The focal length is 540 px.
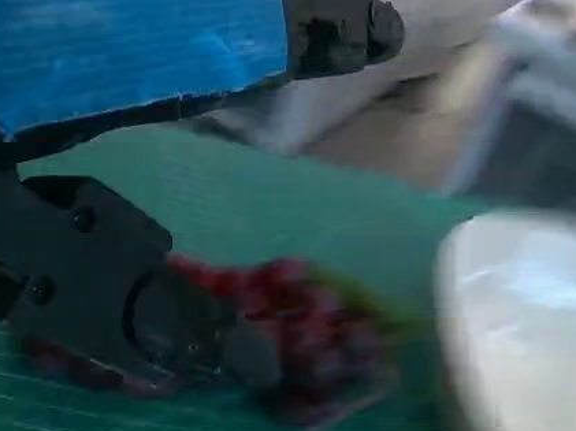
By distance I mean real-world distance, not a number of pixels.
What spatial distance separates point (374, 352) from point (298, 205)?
0.584 ft

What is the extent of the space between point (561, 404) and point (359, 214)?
0.183 meters

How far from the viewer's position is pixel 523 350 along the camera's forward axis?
13.07 inches

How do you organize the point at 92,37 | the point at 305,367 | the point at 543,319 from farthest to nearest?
the point at 543,319 > the point at 305,367 > the point at 92,37

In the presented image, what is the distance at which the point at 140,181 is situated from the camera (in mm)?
363

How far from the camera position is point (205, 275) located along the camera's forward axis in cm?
24.1

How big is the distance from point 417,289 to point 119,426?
0.687 ft

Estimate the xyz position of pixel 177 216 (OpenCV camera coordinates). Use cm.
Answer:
(-7.0, 0.1, 34.3)

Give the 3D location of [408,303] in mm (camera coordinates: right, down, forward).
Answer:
(77, 56, 344)

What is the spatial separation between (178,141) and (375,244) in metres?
0.172

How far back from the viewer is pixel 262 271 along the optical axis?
0.243 m

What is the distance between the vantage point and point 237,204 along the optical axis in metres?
0.374

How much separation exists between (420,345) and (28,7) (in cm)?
29.8

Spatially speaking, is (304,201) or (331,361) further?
(304,201)

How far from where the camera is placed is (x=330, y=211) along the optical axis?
0.404 metres

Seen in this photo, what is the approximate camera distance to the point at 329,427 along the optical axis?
0.828 ft

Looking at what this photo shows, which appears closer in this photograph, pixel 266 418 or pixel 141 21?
pixel 141 21

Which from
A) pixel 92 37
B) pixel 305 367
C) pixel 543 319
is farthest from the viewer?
pixel 543 319

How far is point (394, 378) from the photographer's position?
0.290m

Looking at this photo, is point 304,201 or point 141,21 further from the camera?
point 304,201

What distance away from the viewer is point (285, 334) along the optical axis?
0.217 metres

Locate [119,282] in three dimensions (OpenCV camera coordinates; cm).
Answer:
(-2.7, 1.1, 8.8)

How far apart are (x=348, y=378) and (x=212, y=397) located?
0.063m
